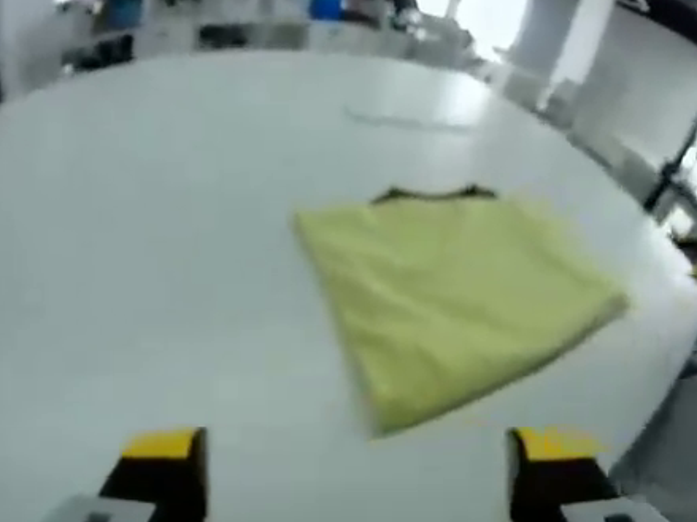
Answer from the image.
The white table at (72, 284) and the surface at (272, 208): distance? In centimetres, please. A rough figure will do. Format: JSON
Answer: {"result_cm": 20}
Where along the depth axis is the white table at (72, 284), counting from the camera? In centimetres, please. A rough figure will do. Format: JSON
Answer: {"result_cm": 21}
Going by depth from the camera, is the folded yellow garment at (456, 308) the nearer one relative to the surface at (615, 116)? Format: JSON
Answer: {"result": true}
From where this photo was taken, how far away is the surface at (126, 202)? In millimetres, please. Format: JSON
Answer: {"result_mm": 293}
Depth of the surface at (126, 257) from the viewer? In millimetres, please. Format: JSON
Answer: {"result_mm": 244}
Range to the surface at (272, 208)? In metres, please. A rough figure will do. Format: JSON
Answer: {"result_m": 0.32}
